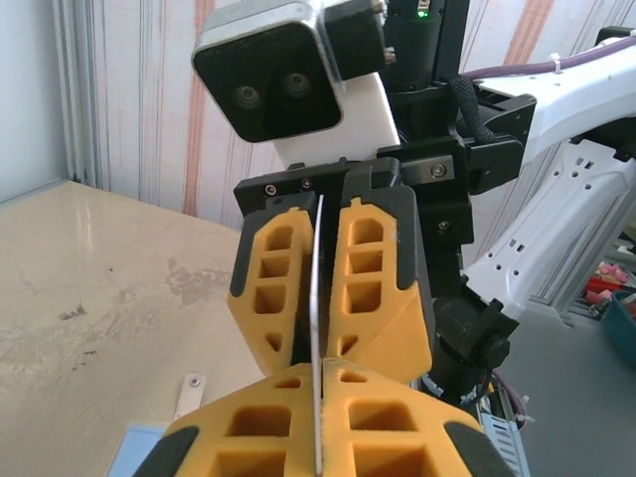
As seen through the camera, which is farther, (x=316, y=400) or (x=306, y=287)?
(x=306, y=287)

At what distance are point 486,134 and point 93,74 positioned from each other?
0.791m

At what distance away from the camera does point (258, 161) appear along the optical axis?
764 mm

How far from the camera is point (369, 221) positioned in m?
0.129

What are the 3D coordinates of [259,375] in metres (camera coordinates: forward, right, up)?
(0.462, -0.065, -0.166)

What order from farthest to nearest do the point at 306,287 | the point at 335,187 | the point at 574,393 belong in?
the point at 574,393 > the point at 335,187 > the point at 306,287

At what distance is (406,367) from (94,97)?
0.871 meters

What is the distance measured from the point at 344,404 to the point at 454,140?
0.116 metres

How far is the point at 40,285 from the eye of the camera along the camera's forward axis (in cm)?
51.2

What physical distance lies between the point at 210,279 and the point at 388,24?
0.490m

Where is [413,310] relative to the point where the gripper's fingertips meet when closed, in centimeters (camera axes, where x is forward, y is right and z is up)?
(1.5, 2.7, 1.3)

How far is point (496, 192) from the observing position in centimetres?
69.3

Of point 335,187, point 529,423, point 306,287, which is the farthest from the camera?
point 529,423

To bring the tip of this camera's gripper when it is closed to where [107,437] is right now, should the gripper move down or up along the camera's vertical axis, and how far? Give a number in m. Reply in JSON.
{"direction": "down", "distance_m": 0.155}

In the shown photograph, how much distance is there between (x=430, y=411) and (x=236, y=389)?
1.348ft

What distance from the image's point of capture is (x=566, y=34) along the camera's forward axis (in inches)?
22.37

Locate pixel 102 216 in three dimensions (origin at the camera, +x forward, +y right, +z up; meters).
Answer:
(0.697, -0.383, 0.036)

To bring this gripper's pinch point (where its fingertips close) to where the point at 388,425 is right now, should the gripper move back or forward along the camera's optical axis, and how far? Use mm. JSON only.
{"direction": "back", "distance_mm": 21}

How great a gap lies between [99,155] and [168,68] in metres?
0.257

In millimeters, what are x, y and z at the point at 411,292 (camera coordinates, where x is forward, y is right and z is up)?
(109, 27, -16)

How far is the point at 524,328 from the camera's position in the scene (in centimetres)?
66.5

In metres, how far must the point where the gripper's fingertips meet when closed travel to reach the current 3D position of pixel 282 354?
0.019

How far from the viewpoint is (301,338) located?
0.375 feet

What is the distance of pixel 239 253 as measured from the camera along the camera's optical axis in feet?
0.454

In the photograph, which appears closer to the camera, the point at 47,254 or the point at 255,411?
the point at 255,411

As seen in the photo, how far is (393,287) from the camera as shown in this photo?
0.111m

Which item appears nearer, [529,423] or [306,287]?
[306,287]
